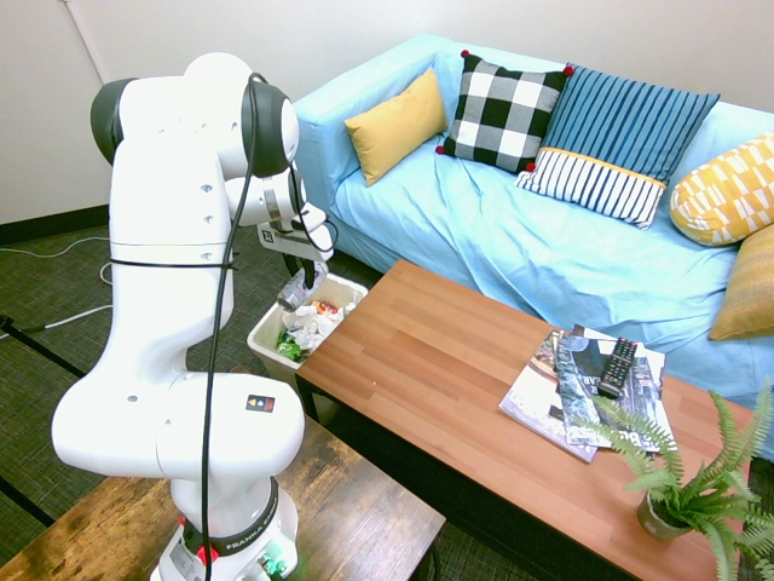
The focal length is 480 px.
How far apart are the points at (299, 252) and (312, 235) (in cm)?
8.1
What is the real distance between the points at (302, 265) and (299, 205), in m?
0.221
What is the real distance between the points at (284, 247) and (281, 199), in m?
0.216
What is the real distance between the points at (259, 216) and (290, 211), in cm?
6.0
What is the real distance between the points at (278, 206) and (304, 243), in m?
0.161
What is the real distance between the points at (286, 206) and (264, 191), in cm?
4.7
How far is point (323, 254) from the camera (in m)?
1.050
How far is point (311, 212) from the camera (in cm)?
103.9
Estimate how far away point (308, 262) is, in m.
1.114
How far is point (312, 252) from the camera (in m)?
1.061
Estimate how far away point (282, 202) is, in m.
0.911
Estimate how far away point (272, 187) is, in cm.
90.3
